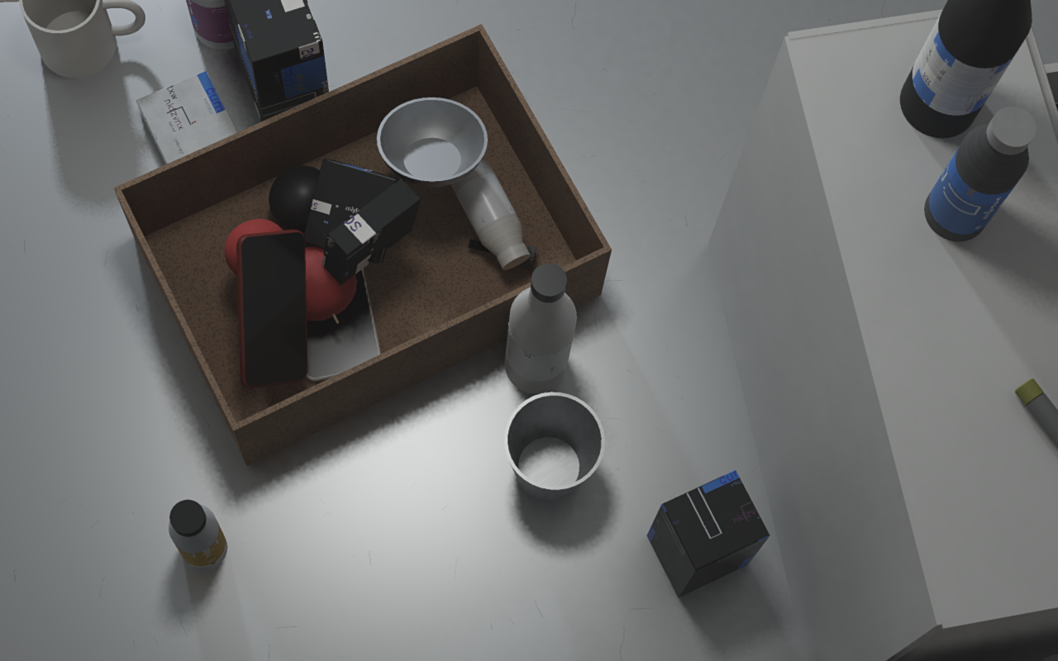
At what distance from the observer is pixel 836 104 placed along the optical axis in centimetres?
140.7

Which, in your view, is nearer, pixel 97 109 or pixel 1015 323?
pixel 1015 323

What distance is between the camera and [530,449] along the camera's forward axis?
1.75 meters

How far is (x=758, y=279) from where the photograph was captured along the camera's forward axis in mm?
1641

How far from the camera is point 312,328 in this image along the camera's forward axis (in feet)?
5.81

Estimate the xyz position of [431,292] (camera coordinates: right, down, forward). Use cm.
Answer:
(-9.5, -3.7, 179.6)

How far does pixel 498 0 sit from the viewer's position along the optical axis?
190.8cm

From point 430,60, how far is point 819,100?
486mm

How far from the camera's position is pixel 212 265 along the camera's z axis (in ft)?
5.89

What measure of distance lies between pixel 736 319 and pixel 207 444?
51.4 cm

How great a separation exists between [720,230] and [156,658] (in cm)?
65.8

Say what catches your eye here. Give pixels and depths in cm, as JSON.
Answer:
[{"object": "bottle", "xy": [980, 175], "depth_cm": 127.4}, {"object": "bowl", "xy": [431, 141], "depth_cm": 176.2}]

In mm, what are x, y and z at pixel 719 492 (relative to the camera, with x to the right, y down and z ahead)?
(167, 142, 1617)

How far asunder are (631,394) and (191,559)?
1.451 feet

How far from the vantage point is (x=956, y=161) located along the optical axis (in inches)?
50.96

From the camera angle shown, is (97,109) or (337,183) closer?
(337,183)

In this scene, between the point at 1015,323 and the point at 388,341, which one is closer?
the point at 1015,323

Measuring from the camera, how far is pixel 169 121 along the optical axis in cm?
181.7
